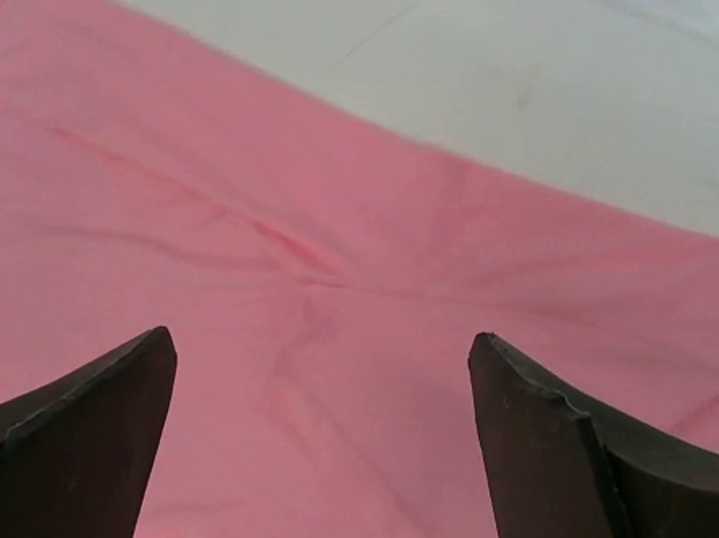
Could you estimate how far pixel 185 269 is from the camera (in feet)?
1.324

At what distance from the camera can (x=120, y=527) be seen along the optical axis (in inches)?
4.43

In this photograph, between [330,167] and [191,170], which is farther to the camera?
[191,170]

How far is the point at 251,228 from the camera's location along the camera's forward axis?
39.0 cm

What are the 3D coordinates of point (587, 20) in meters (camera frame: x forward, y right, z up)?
(0.340, 0.122, 0.133)

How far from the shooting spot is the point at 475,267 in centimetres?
33.9

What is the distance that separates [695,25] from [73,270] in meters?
0.408

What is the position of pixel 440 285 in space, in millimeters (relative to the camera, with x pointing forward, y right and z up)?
(344, 44, -9)

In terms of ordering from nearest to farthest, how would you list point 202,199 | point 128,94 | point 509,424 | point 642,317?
point 509,424
point 642,317
point 202,199
point 128,94

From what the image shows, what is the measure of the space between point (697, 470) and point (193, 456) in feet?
1.158

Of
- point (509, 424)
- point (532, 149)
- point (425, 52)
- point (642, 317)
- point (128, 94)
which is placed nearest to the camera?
point (509, 424)

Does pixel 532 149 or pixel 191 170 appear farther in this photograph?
pixel 191 170

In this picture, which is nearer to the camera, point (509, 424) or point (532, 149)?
point (509, 424)

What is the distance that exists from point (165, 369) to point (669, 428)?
0.251m

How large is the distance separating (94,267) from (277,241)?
0.462 ft

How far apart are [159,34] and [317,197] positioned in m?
0.179

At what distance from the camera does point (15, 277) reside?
1.486ft

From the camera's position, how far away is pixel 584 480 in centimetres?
7.9

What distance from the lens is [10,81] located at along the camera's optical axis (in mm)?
484

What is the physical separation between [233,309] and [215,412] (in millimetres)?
63

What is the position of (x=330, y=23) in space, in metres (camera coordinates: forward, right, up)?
(0.395, -0.018, 0.153)

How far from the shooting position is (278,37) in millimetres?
407

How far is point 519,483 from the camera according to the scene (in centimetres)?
10.8
